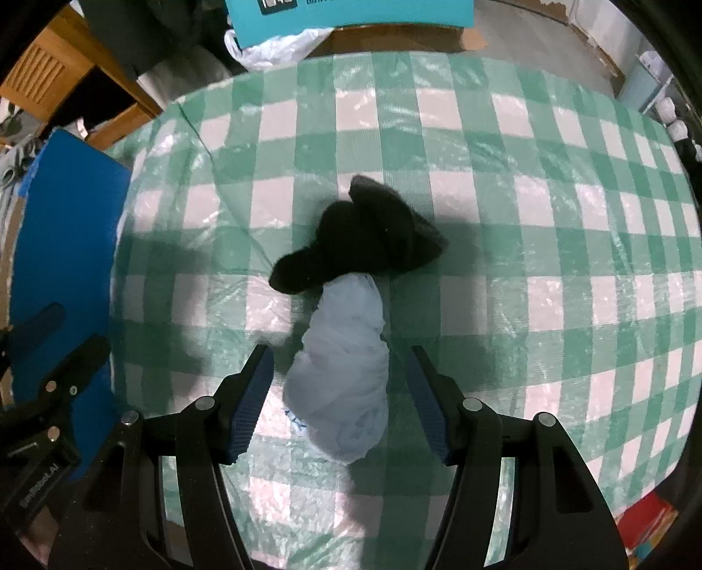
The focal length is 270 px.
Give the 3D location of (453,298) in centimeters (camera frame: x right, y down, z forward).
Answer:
(6.6, 0.9, 14.7)

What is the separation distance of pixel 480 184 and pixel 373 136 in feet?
0.25

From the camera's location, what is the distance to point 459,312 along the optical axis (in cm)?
14.6

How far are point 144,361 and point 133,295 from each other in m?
0.05

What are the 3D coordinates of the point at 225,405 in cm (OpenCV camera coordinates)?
(-3.6, 3.9, 7.4)

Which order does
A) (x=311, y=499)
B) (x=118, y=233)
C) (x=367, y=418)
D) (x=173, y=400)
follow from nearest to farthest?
1. (x=367, y=418)
2. (x=311, y=499)
3. (x=173, y=400)
4. (x=118, y=233)

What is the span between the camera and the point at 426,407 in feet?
0.28

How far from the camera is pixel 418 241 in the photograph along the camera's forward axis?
0.13 m

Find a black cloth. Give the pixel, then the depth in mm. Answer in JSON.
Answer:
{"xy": [363, 232], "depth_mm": 124}

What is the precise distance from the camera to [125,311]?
0.16 metres

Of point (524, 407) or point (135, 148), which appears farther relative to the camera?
point (135, 148)

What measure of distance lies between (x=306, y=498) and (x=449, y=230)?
0.636 ft

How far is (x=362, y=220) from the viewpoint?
0.409ft

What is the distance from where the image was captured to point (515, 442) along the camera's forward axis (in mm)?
59

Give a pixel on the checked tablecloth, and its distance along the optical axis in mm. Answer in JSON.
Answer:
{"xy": [526, 219], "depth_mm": 142}

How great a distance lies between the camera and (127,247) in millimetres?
173

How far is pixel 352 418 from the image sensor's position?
11.0 cm

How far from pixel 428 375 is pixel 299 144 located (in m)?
0.17

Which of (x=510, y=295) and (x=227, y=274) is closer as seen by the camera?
(x=510, y=295)
